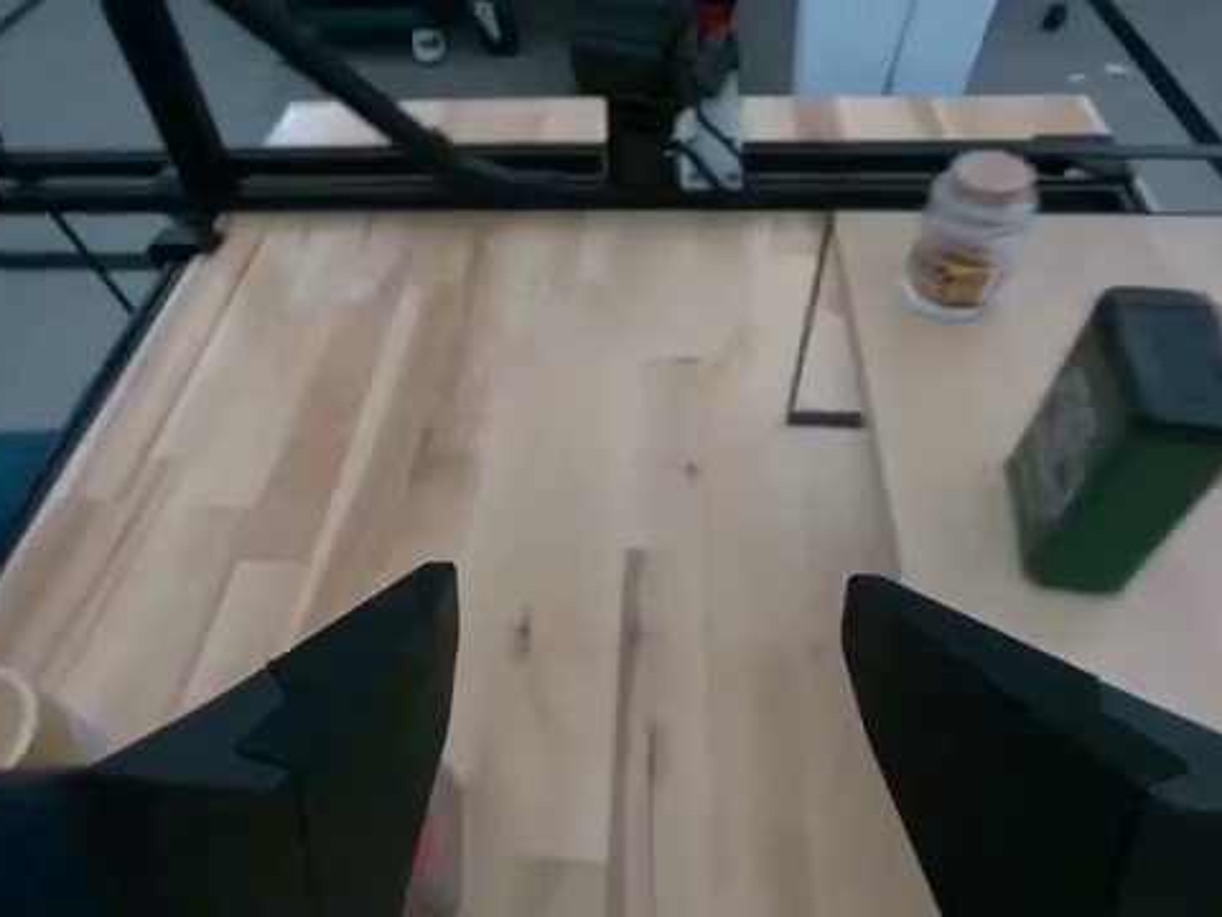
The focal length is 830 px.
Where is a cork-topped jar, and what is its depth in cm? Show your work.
Location: (986, 194)
Edges: (944, 316), (999, 152)
Size in pixels = sqrt((999 - 944)**2 + (316 - 152)**2) = 173 px
Actual size ~ 6.7 cm
Distance = focal length * actual size / size in pixels = 830 * 6.7 / 173 = 32.1 cm
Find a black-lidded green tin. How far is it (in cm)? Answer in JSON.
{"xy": [1144, 424], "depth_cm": 21.3}
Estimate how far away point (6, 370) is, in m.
1.68
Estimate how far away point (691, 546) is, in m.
0.47
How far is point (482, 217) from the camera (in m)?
0.68
